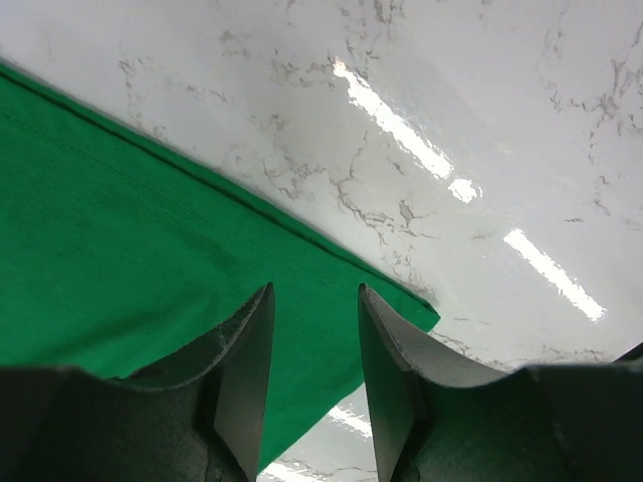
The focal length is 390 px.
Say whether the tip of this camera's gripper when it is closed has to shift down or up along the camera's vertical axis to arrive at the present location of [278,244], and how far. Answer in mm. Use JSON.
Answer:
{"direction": "up", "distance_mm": 20}

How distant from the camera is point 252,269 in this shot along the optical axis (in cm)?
18.6

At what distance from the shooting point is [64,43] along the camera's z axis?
139 mm

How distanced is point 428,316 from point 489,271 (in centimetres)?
3.8

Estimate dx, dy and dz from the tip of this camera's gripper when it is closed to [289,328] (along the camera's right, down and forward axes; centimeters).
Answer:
(-1.4, 2.4, 5.5)

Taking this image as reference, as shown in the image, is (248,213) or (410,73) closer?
(410,73)

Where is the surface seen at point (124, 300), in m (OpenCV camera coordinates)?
(-0.095, 0.028, 0.189)

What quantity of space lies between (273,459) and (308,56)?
0.773ft

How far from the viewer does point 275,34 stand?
14.3 cm

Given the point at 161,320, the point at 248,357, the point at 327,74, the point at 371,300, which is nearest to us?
the point at 248,357

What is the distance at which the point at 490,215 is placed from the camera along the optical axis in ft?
0.600

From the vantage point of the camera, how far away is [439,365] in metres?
0.078

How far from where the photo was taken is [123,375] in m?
0.209

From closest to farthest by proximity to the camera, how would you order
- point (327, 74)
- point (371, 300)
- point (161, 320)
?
point (371, 300) < point (327, 74) < point (161, 320)

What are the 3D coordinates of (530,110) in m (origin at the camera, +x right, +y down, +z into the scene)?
(0.088, -0.054, 0.161)

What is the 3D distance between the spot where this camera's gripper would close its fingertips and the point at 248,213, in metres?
0.050

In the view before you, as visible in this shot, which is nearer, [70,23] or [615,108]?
[70,23]

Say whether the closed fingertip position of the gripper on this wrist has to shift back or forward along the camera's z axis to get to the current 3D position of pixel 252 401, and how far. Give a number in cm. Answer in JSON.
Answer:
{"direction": "back", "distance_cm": 4.7}

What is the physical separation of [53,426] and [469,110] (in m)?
0.167

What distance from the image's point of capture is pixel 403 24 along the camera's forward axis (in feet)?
0.472

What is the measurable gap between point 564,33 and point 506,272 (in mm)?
108

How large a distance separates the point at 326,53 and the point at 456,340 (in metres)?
0.162

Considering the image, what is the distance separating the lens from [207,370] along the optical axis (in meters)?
0.075

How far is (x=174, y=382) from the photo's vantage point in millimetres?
66

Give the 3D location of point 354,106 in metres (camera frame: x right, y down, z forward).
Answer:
(0.014, -0.054, 0.156)

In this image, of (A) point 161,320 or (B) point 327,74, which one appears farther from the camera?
(A) point 161,320

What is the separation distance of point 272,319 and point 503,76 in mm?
130
